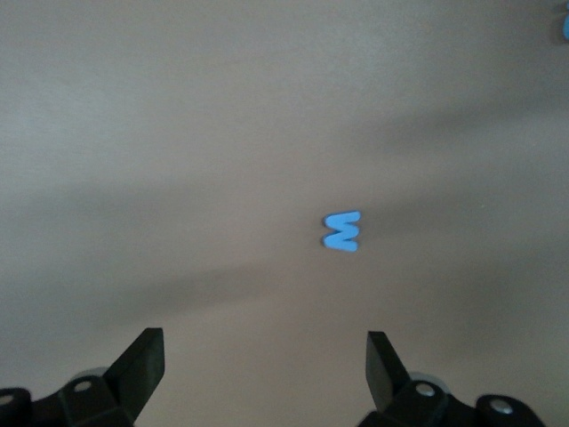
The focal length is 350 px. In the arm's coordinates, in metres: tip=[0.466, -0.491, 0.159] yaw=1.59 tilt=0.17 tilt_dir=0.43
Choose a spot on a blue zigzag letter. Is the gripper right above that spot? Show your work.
Blue zigzag letter: pixel (339, 221)
Spot straight below the gripper: (264, 241)
Gap right in the picture ≈ 0.069 m
Gap up in the picture ≈ 0.019 m
Picture right, in the arm's axes = (cos(yaw), sin(yaw)) = (cos(1.59), sin(1.59)) = (-0.019, 1.000)
Picture up, in the arm's axes = (-sin(yaw), cos(yaw)) = (-1.000, -0.019)
Move = gap right · picture right + gap up · picture up = 0.069 · (-0.019, 1.000) + 0.019 · (-1.000, -0.019) = (-0.020, 0.069) m
Target = tip + move = (0.466, -0.491) + (-0.020, 0.069) = (0.446, -0.422) m
Distance to move = √((-0.020)² + 0.069²) = 0.072 m
Lined up (within 0.02 m)? 0.072 ≥ 0.02, so no
